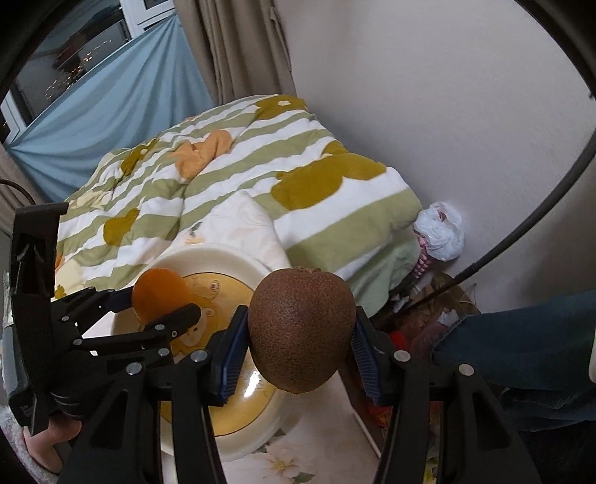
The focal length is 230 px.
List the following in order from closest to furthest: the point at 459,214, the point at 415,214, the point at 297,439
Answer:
the point at 297,439, the point at 415,214, the point at 459,214

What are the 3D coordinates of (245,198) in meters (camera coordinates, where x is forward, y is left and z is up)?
(0.262, 0.063, 0.067)

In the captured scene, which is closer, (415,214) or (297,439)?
(297,439)

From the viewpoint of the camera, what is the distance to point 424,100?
15.89 inches

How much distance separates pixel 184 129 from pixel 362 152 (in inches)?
30.18

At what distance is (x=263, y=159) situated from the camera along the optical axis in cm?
60.3

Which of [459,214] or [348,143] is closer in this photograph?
[459,214]

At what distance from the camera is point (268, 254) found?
0.722 feet

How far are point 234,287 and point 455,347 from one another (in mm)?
438

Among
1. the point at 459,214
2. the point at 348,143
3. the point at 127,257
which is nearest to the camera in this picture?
the point at 127,257

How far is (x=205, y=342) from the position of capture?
18.9 cm

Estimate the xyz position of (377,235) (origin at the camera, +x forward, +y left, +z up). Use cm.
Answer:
(38.5, -14.0, 3.3)

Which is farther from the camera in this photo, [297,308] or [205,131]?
[205,131]

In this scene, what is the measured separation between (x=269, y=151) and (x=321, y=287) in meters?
0.605

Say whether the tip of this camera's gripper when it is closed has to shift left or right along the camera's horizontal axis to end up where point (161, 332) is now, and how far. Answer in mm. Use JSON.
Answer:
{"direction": "left", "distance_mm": 89}

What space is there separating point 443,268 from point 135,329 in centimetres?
80.1

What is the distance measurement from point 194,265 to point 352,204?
0.272 meters

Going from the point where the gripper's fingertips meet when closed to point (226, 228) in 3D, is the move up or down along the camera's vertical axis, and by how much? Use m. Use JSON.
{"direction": "up", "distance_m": 0.066}

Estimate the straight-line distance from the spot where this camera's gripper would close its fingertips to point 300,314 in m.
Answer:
0.038

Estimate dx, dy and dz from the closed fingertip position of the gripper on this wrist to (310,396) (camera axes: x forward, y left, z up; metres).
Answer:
(0.027, -0.008, -0.076)

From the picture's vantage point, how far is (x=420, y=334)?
48.8 cm

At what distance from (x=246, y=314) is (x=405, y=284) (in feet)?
2.137

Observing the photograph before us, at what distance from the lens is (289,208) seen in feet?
1.352

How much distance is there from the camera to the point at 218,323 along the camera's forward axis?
0.197 metres

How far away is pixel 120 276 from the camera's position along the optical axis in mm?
409

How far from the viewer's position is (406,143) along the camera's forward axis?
0.556m

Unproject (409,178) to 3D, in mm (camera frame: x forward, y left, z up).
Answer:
(627, -347, 236)
